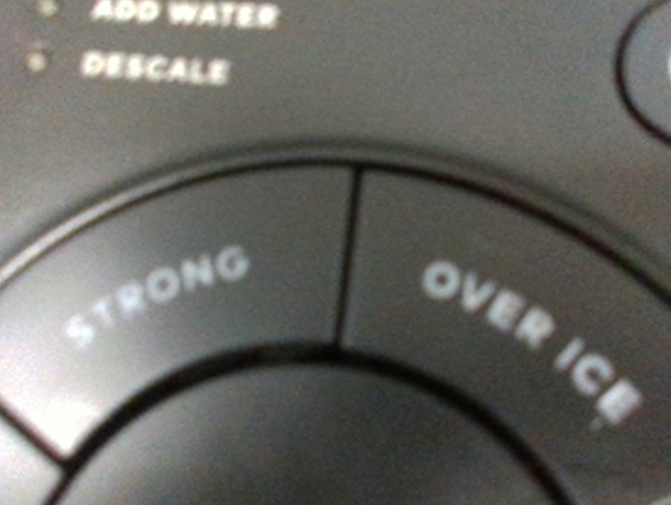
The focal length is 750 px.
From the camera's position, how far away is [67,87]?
0.059 metres

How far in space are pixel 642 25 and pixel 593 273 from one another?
0.019 metres

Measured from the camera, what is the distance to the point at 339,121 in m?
0.055

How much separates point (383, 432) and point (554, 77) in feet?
0.090

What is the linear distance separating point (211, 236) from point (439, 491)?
0.075 ft

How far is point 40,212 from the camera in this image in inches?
2.24

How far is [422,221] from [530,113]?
1.1 centimetres

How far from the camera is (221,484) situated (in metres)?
0.050

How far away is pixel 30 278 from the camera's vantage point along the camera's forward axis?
55 millimetres

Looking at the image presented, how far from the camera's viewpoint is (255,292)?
0.170 ft

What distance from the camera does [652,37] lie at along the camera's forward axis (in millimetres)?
52

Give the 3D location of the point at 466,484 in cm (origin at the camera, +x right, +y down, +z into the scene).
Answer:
(0.8, 1.5, 4.7)

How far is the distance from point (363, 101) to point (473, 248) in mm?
14

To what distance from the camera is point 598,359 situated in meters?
0.047

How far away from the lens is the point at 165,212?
54 millimetres

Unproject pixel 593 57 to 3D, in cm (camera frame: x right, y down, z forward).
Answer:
(1.8, -1.4, 5.3)

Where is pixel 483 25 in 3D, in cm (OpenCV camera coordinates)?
(1.1, -1.7, 5.5)

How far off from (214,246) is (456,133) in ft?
0.062
